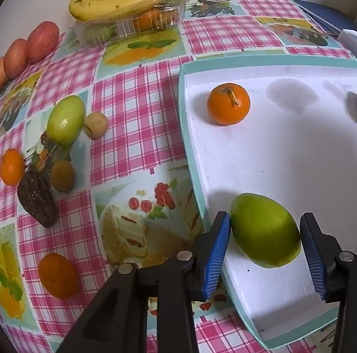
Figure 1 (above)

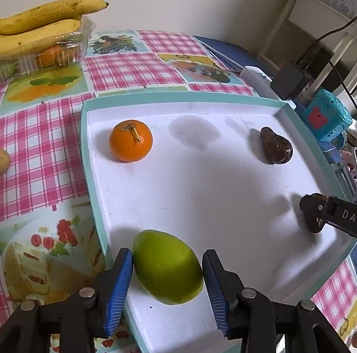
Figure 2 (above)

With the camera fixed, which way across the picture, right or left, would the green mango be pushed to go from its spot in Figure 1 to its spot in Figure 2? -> Left
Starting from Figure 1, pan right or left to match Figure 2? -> Right
